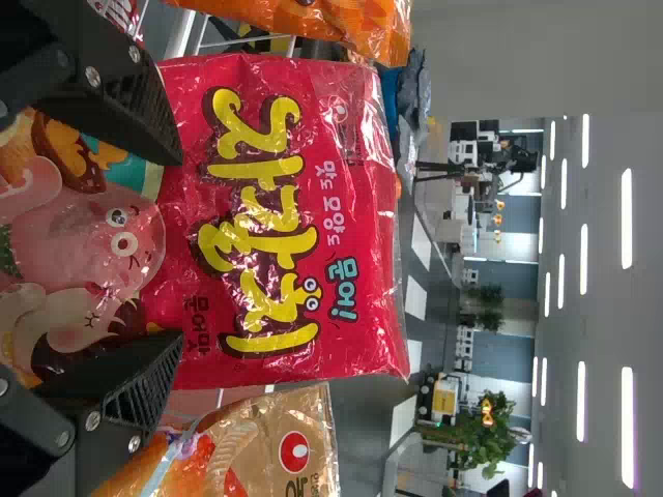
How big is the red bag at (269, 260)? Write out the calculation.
Real span ≈ 14.4 cm
Endpoints: (258, 57), (277, 381)
Span in the image = √((277 − 258)² + (381 − 57)²) = 325 px
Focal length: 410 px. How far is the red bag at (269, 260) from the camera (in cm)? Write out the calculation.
Distance = focal length × real span ÷ span in the image = 410 × 14.4 ÷ 325 = 18.2 cm
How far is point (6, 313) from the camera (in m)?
0.15
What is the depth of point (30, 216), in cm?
15.2
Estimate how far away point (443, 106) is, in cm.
198.7
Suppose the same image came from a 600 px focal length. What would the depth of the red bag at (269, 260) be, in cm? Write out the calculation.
Distance = focal length × real span ÷ span in the image = 600 × 14.4 ÷ 325 = 26.6 cm
